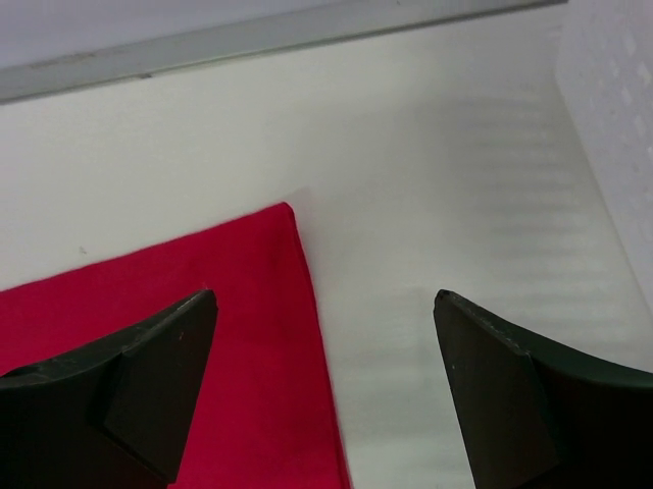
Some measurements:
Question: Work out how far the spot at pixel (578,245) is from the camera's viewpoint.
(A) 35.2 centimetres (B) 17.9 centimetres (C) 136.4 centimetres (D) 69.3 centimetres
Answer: B

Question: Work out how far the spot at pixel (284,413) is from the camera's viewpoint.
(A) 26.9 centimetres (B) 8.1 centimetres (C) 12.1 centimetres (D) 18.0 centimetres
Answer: D

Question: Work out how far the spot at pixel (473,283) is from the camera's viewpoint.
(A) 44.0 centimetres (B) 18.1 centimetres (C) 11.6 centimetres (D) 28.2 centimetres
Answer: B

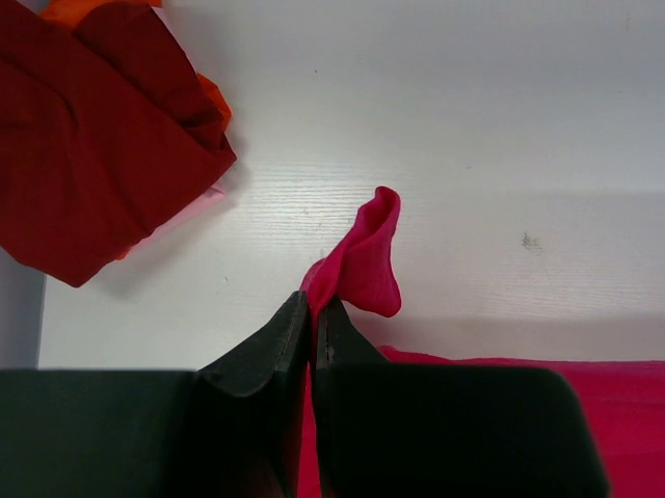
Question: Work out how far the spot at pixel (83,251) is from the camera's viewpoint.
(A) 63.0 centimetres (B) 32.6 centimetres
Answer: B

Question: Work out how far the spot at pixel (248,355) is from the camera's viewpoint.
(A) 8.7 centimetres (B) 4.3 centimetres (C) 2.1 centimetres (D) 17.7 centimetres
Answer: A

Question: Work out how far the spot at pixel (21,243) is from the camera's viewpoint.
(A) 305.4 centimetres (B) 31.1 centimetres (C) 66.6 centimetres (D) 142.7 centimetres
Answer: B

